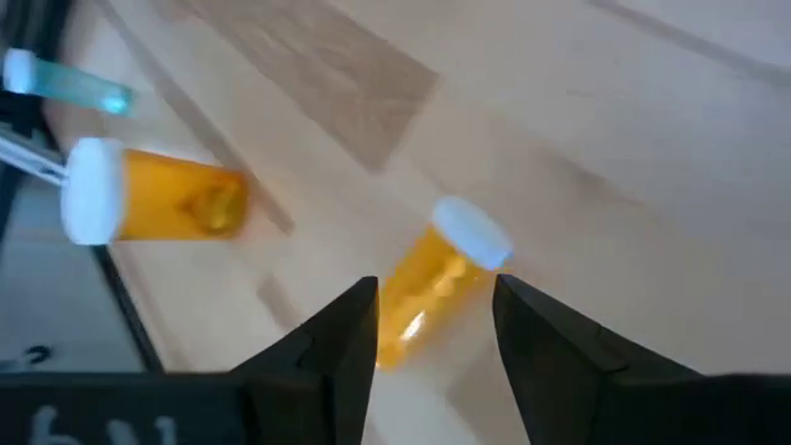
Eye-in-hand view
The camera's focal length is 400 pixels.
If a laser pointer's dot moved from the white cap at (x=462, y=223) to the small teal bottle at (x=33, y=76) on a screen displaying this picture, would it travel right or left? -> left
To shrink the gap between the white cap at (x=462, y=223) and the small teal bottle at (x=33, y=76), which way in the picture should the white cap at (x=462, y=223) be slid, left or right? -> left
